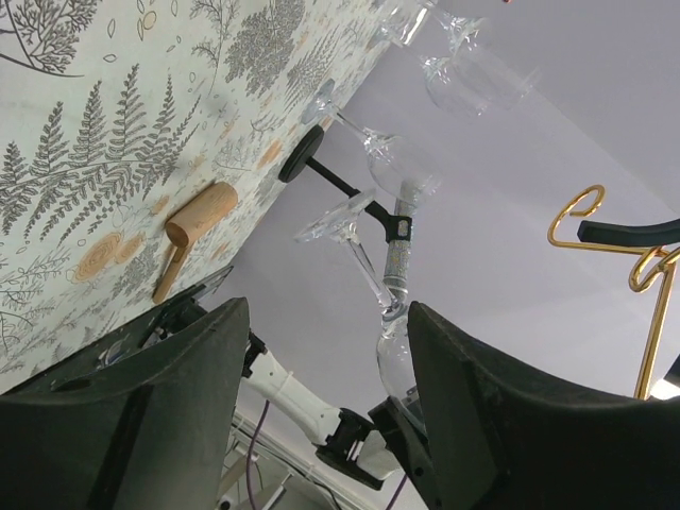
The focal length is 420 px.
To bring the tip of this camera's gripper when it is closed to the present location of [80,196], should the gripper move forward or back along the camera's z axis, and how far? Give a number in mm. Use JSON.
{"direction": "forward", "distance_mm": 47}

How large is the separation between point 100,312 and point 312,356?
0.716 m

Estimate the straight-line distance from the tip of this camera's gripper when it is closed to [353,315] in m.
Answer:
0.861

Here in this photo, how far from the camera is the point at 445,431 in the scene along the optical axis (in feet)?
0.328

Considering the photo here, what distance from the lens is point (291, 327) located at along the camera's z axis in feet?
3.291

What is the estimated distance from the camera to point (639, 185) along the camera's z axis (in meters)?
0.957

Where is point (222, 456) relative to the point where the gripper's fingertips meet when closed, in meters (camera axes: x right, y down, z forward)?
(-0.029, 0.037, -0.034)

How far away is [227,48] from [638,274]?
269 millimetres

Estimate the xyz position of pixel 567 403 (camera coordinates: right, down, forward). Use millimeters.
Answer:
(35, 21, 60)

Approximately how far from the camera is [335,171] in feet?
3.112

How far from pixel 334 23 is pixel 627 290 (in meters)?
0.934

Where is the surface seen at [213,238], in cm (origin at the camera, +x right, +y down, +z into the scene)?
(-15.8, -2.7, 55.6)

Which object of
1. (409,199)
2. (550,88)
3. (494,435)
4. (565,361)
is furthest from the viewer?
(565,361)

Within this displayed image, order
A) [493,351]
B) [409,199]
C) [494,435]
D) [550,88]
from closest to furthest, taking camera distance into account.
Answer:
[494,435], [493,351], [409,199], [550,88]

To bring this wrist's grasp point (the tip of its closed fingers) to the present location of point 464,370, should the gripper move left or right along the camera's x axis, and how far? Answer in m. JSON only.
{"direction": "right", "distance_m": 0.029}

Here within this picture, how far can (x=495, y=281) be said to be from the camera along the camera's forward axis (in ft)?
3.151

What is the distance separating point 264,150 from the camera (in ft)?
1.569

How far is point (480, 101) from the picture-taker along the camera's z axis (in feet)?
1.889

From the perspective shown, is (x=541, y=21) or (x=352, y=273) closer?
(x=541, y=21)

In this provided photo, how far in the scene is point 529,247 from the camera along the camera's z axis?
952 mm

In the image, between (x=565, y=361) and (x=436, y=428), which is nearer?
(x=436, y=428)

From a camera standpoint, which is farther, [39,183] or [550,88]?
[550,88]

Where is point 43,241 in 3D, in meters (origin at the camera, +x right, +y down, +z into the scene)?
(-0.136, -0.008, 0.195)

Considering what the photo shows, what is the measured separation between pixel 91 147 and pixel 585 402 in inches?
7.74

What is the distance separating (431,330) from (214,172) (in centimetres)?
29.7

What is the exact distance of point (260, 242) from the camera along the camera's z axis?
0.967 meters

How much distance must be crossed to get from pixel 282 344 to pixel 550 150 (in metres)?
0.775
